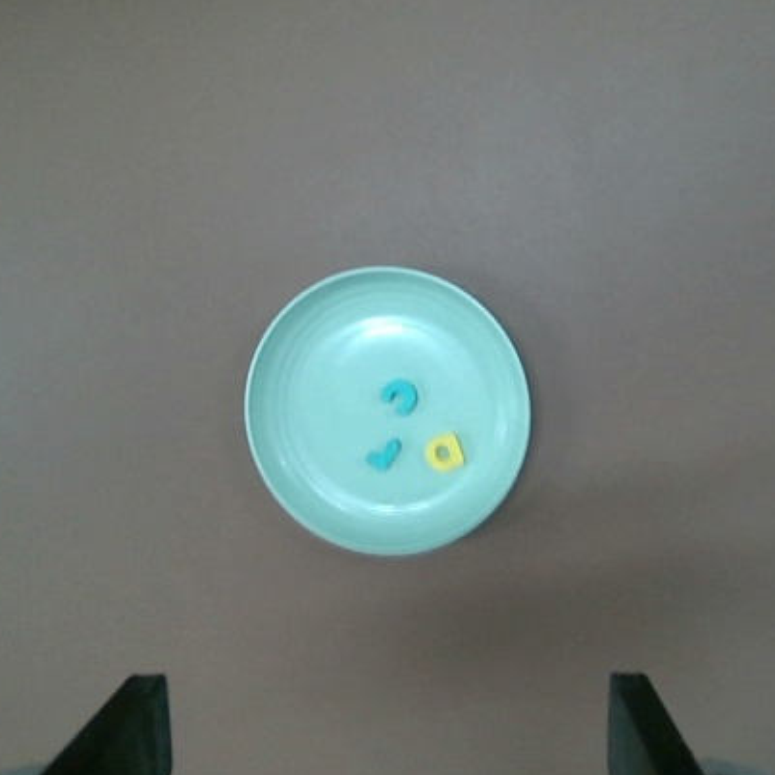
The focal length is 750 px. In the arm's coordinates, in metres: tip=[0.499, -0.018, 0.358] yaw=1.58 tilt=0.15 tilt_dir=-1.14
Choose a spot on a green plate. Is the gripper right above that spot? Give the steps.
Green plate: at (339, 381)
Where the gripper would land: (496, 421)
Offset right in the image ~ -0.111 m
Offset up in the image ~ 0.027 m
Image right, in the arm's axes = (cos(yaw), sin(yaw)) = (cos(1.58), sin(1.58)) = (-0.009, 1.000)
Image up, in the arm's axes = (-sin(yaw), cos(yaw)) = (-1.000, -0.009)
Move = offset right * image right + offset up * image up = -0.111 * (-0.009, 1.000) + 0.027 * (-1.000, -0.009) = (-0.026, -0.111) m
New position = tip + move = (0.499, -0.018) + (-0.026, -0.111) = (0.473, -0.129) m
Distance to move = sqrt((-0.026)**2 + (-0.111)**2) = 0.114 m
Lined up (within 0.02 m)? 0.114 >= 0.02, so no
